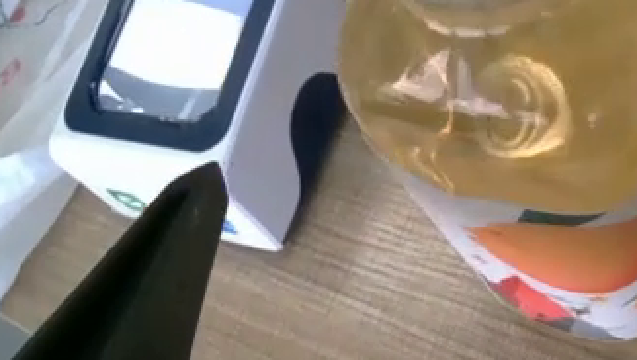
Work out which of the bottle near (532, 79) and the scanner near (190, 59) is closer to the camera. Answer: The bottle
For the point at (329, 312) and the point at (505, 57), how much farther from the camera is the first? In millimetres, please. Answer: 161 mm
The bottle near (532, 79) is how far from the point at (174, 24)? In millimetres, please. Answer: 205 mm
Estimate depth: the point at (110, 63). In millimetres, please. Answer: 278 mm
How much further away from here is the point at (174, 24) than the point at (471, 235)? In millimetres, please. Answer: 148 mm
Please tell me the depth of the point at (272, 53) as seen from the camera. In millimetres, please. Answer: 242 mm
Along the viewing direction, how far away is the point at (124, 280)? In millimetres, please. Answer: 95 mm
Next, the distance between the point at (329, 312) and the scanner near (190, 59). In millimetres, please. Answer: 110 mm
